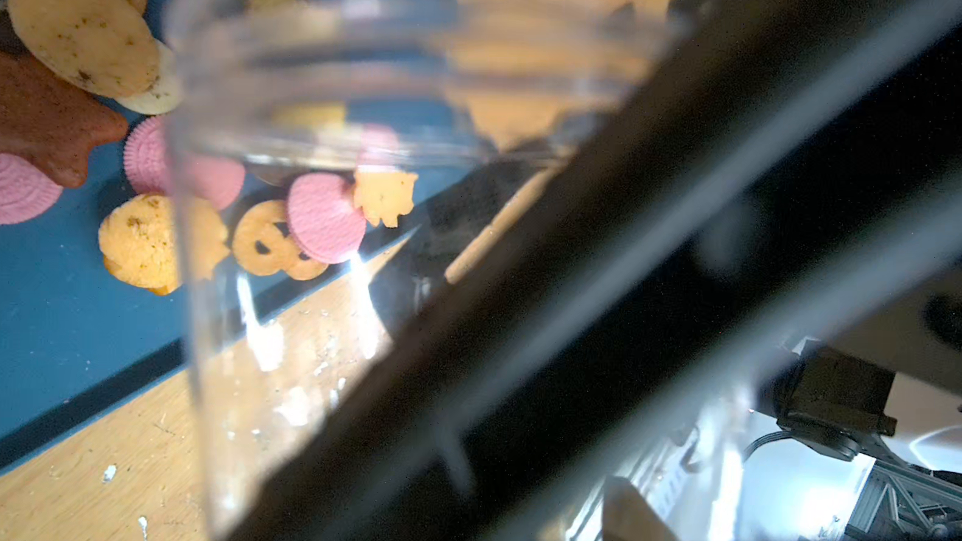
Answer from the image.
If I rotate the picture 90 degrees clockwise, is the gripper above or below the orange cookie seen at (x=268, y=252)?
Below.
Moving the orange cookie the greatest distance sideways to touch a side border, which border, right or left, would it touch?
Right.
Taking max over x of the image's centre point and the blue tray seen at (x=12, y=344), which would be picked, the centre or the object?
The centre.
